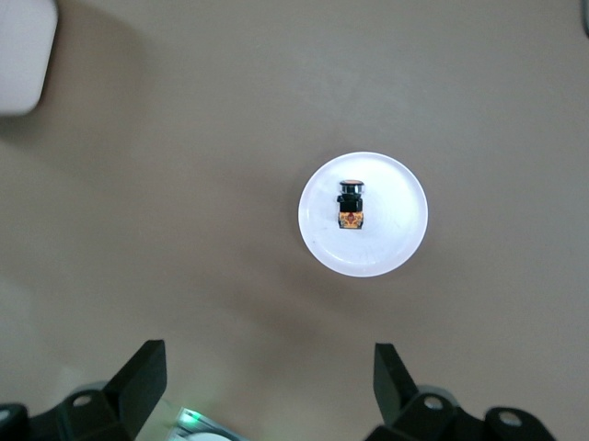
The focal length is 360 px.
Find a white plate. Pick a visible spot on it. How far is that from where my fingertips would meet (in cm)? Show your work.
Where the fingertips would meet: at (273, 351), depth: about 16.4 cm
White plate: at (369, 252), depth: about 53.9 cm
Forward = object depth - fingertip depth = 53.9 - 16.4 = 37.5 cm
Right of the fingertips: about 12.1 cm
Down from the fingertips: about -1.4 cm
Straight-line distance = sqrt(forward^2 + right^2 + down^2) = sqrt(37.5^2 + 12.1^2 + (-1.4)^2) = 39.4 cm
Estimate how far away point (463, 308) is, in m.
0.55
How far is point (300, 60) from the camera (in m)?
0.50
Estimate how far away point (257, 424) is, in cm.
64.6
